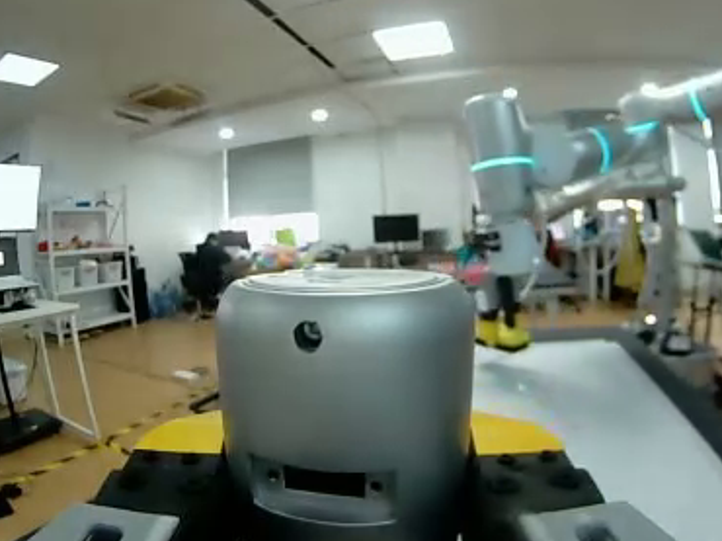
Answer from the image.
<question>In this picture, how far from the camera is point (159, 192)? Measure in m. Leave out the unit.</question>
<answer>5.14</answer>
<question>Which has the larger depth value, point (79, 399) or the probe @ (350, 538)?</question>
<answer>point (79, 399)</answer>
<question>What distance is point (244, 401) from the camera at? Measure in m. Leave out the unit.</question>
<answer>0.07</answer>
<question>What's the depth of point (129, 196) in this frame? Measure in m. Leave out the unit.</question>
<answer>4.76</answer>
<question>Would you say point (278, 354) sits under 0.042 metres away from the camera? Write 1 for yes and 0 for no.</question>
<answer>0</answer>
